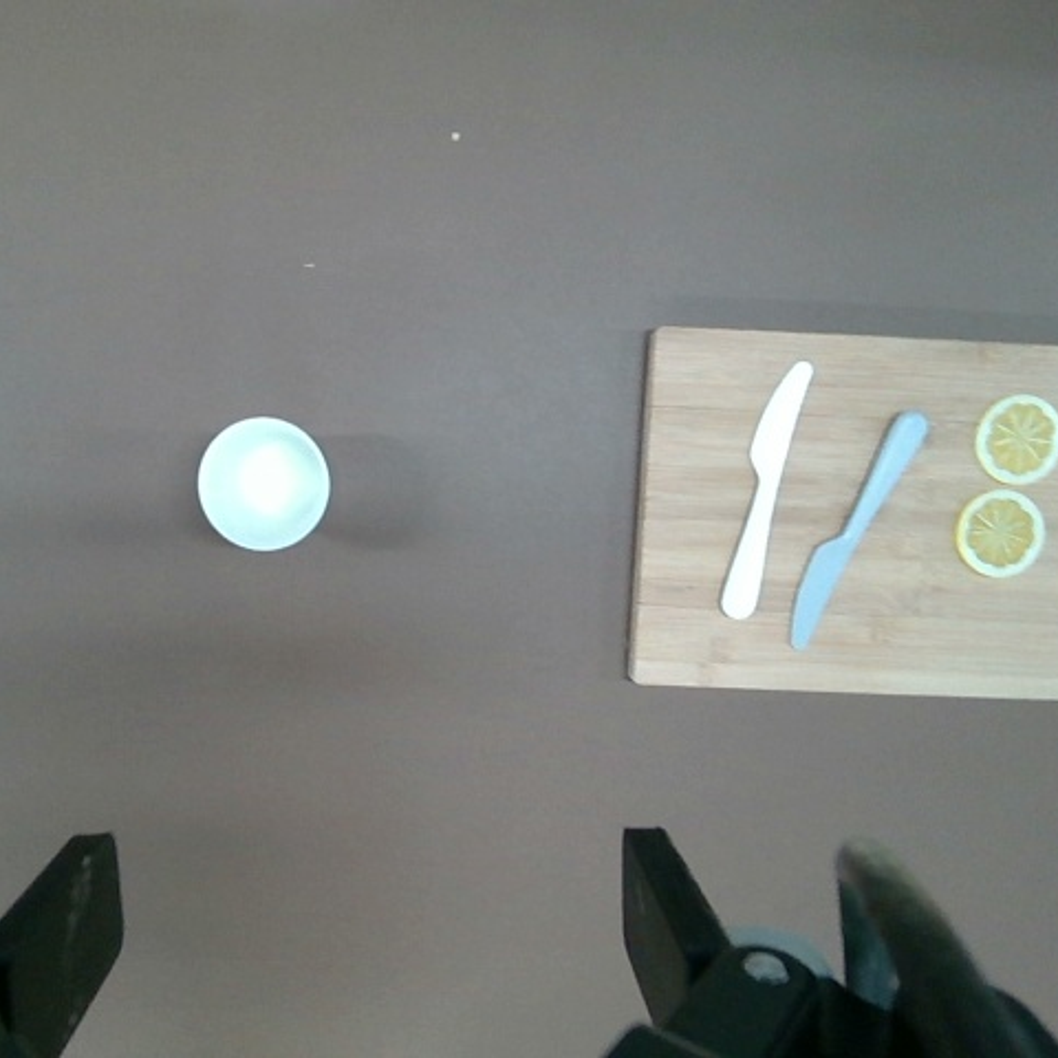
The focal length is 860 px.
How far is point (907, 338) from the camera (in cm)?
55.8
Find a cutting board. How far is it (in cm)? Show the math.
Pixel: (884, 519)
Endpoints: (871, 693), (887, 338)
Span in pixels = √((887 - 871)² + (693 - 338)²) = 355 px
Real span ≈ 23.7 cm
Depth = focal length · real span / span in pixels = 860 · 23.7 / 355 = 57.4 cm
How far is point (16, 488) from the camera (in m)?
0.570
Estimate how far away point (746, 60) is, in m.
0.547
